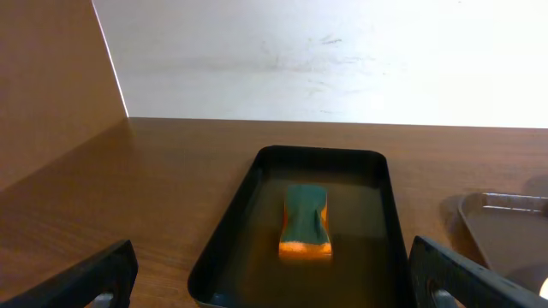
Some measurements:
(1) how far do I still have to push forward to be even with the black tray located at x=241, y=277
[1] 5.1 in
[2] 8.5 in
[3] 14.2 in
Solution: [1] 5.1 in
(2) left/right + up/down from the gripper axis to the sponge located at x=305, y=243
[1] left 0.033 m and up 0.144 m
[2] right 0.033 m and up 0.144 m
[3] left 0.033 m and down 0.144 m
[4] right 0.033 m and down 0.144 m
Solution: [4] right 0.033 m and down 0.144 m
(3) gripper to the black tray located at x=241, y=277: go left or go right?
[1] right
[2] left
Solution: [2] left
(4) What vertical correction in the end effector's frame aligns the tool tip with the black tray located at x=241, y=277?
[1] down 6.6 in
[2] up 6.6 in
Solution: [1] down 6.6 in
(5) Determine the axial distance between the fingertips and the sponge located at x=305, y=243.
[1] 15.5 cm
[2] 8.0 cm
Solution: [1] 15.5 cm
